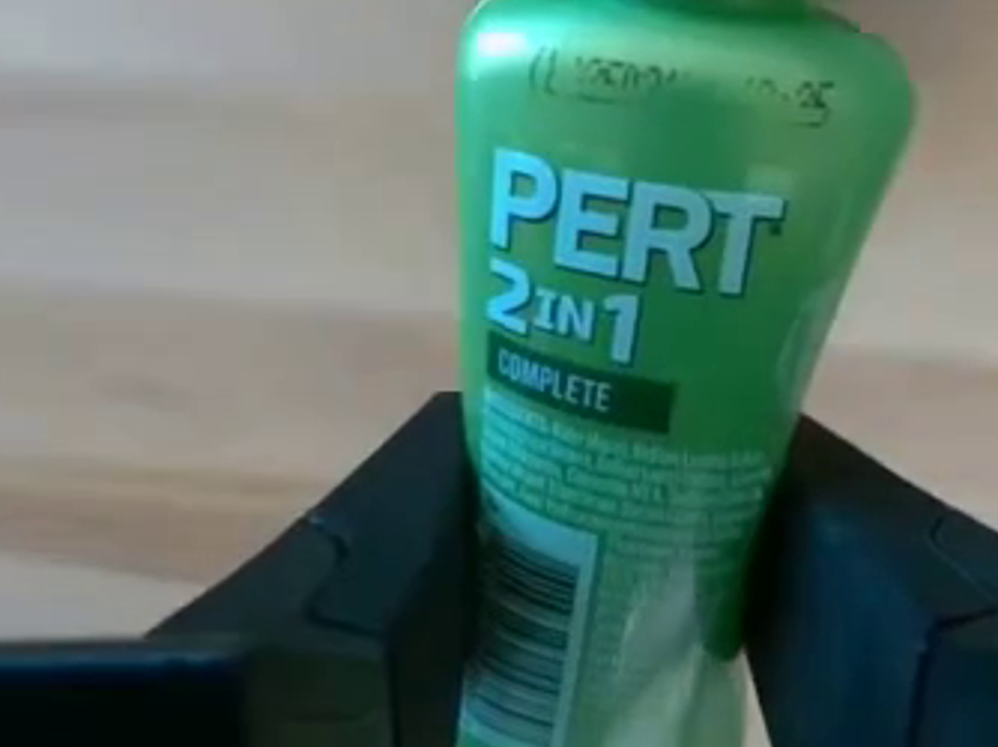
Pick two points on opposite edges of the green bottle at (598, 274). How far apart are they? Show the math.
Physical size ≈ 3.0 cm
Endpoints: (464, 274), (847, 274)
Apparent size = 847 - 464 = 383 px
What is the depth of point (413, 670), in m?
0.064
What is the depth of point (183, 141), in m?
0.205
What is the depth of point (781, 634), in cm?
9.2
